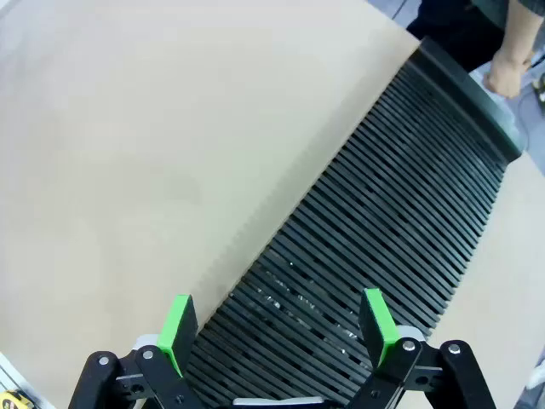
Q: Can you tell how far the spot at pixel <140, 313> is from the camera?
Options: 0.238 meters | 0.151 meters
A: 0.238 meters
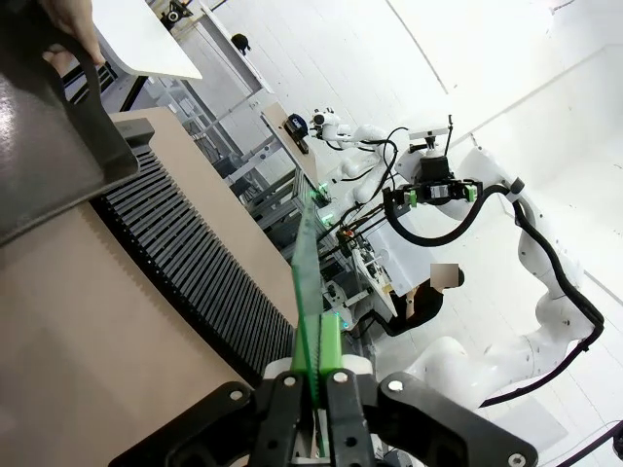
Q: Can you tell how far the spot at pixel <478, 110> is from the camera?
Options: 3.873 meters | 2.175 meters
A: 3.873 meters
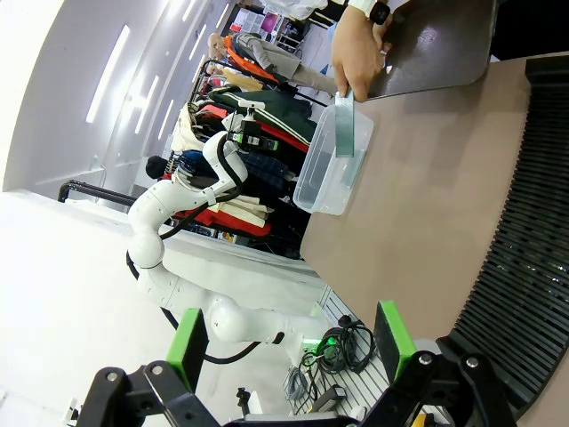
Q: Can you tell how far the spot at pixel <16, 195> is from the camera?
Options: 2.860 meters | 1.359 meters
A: 1.359 meters
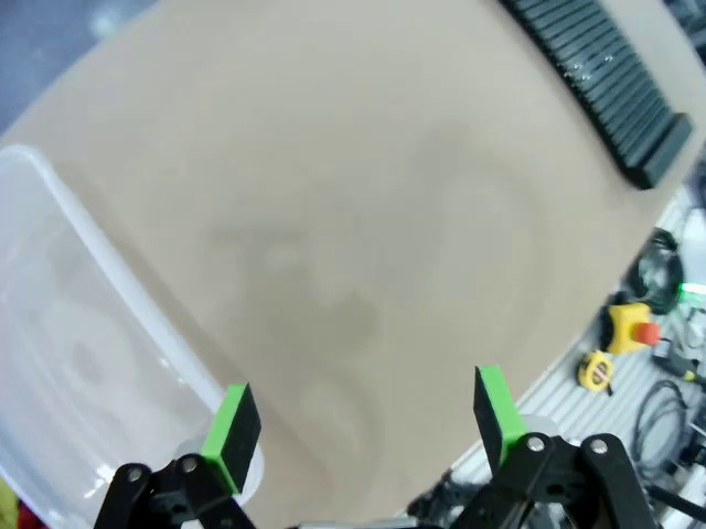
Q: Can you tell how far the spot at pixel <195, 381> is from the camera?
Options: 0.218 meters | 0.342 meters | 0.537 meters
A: 0.342 meters
